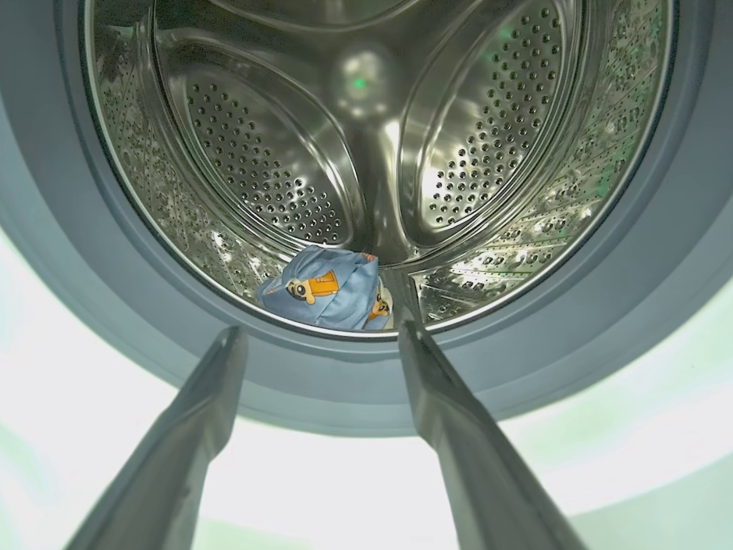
Measured from the camera, the drum near (272, 165) is 47.2 centimetres away.
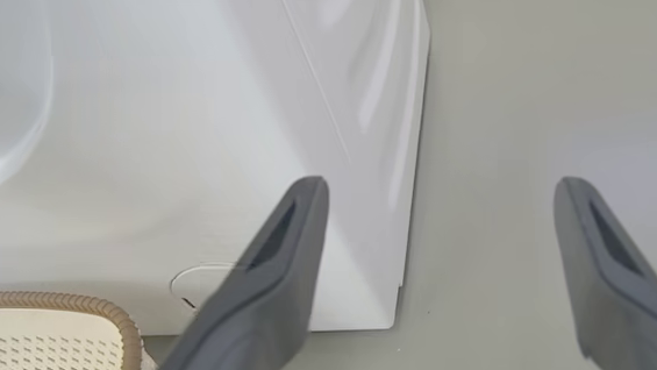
Measured from the camera, pixel (237, 191) is 33.5 centimetres away.
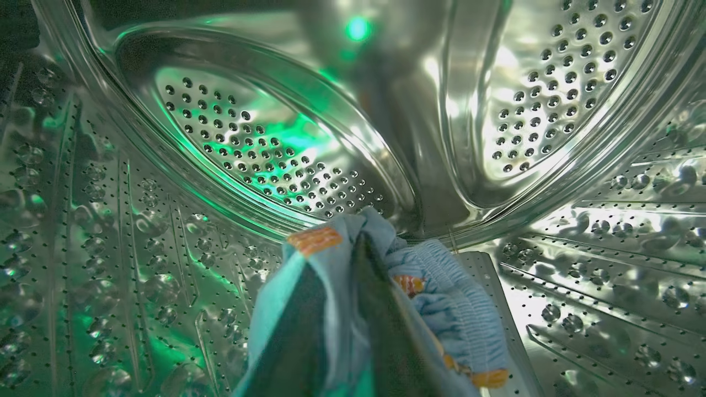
Measured from the camera, pixel (64, 120) is 19.8 centimetres away.
